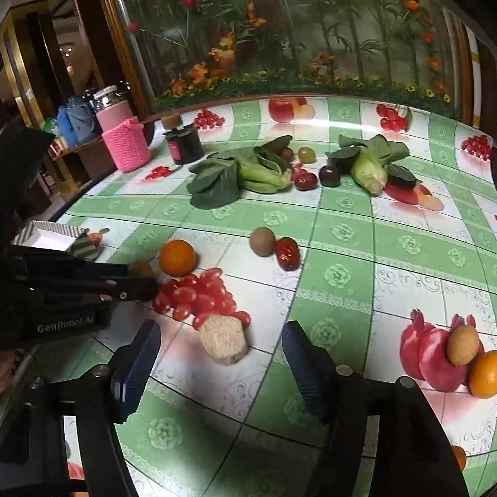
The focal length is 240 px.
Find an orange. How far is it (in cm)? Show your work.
Location: (176, 258)
Edge pixels: (163, 245), (191, 272)
Span in the image = sqrt((191 - 163)**2 + (272 - 245)**2) = 39 px
Physical span ~ 3.2 cm
Depth = focal length * physical span / span in the image = 240 * 3.2 / 39 = 19.7 cm
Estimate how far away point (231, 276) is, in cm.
18.5
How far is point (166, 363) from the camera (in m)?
0.145
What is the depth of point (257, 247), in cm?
18.5
